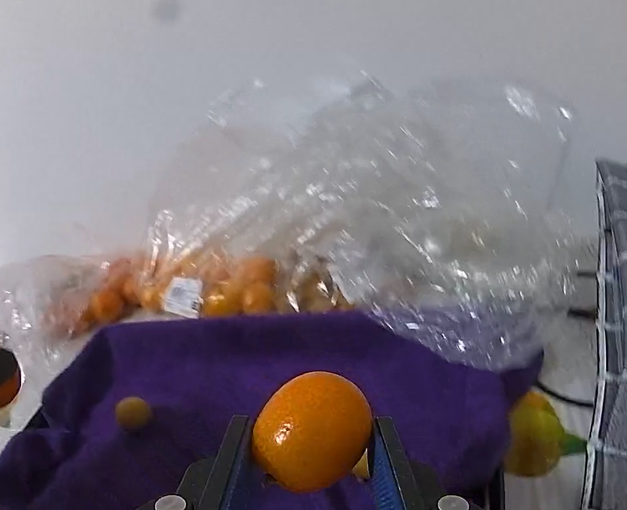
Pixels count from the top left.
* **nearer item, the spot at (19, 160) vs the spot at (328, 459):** the spot at (328, 459)
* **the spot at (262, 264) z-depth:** 386 millimetres
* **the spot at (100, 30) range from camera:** 396 millimetres
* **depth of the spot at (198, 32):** 386 millimetres
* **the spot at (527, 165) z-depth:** 209 millimetres
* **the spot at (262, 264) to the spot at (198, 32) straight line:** 265 millimetres
